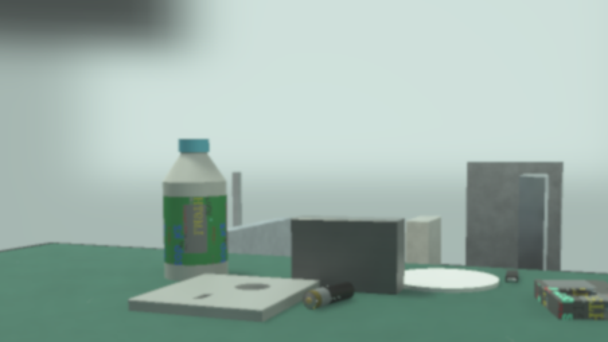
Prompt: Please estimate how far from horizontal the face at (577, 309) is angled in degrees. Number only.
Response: 90

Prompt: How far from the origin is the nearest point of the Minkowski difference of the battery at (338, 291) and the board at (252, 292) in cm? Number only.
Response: 1.1

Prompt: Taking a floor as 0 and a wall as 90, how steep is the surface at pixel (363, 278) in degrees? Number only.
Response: 90

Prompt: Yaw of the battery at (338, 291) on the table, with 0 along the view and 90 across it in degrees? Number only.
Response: 39

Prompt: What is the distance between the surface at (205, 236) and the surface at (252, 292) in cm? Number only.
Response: 12.0

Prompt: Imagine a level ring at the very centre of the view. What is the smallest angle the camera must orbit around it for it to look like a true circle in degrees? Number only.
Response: 89

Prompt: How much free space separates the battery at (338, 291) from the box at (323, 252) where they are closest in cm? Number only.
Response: 2.4

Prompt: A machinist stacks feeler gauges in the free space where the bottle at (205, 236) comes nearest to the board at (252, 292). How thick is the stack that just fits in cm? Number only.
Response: 1.2

